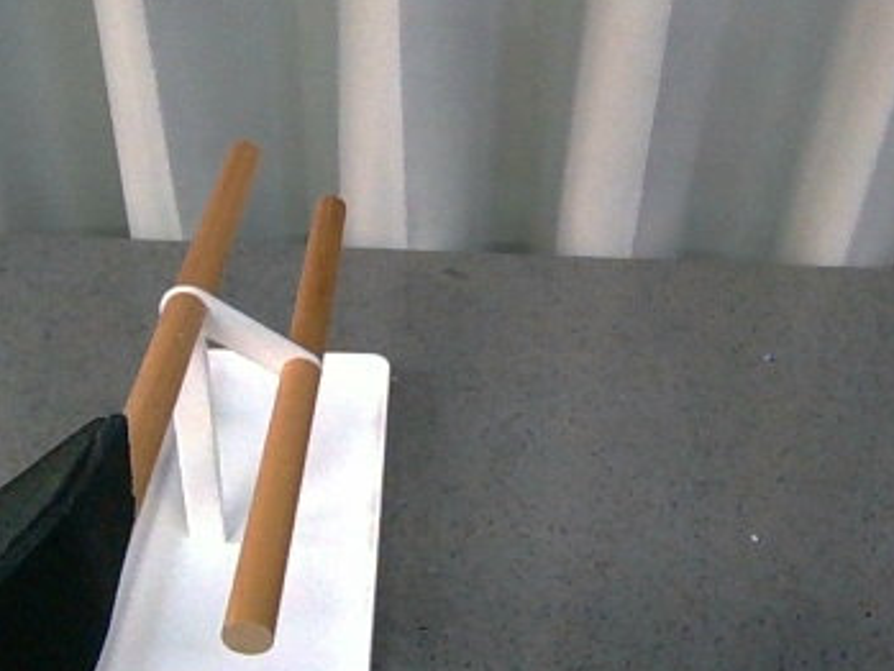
fingertip centering move for the white rack at x=247, y=641: 6.5 centimetres left; 17.0 centimetres down
fingertips to the white rack at x=247, y=641 along approach axis: 11.5 centimetres
